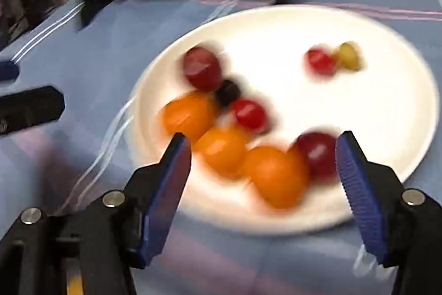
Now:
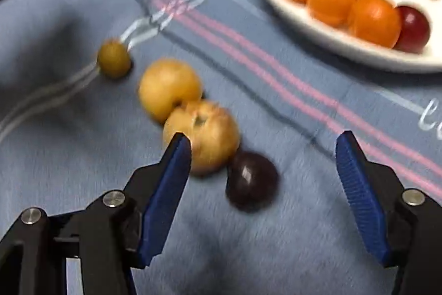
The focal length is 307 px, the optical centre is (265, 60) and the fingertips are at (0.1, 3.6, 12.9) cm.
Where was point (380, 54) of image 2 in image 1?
[286, 221]
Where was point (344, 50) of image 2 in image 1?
[246, 229]
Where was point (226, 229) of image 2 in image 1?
out of view
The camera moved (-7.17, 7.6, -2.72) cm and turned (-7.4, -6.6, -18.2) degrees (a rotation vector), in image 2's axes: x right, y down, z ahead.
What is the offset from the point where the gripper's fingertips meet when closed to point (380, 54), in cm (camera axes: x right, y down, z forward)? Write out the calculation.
Match in image 1: (286, 221)
Lens distortion: too large to triangulate
Estimated depth ≈ 18.6 cm
Right of the camera ≈ 7.3 cm
Down from the camera ≈ -0.4 cm
From the fingertips = (right, down, depth) − fingertips = (7.3, -0.4, 18.6) − (0.1, 3.6, 12.9) = (7.2, -4.0, 5.7) cm
Between the fingers? no
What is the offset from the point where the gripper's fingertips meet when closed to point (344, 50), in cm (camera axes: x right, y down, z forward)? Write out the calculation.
Match in image 1: (246, 229)
Lens distortion: too large to triangulate
Estimated depth ≈ 20.2 cm
Right of the camera = (x − centre x) × depth / focal length = (344 − 265) × 20.2 / 307 = 5.2 cm
Down from the camera = (y − centre y) × depth / focal length = (50 − 60) × 20.2 / 307 = -0.7 cm
From the fingertips = (right, down, depth) − fingertips = (5.2, -0.7, 20.2) − (0.1, 3.6, 12.9) = (5.1, -4.3, 7.3) cm
Between the fingers? no
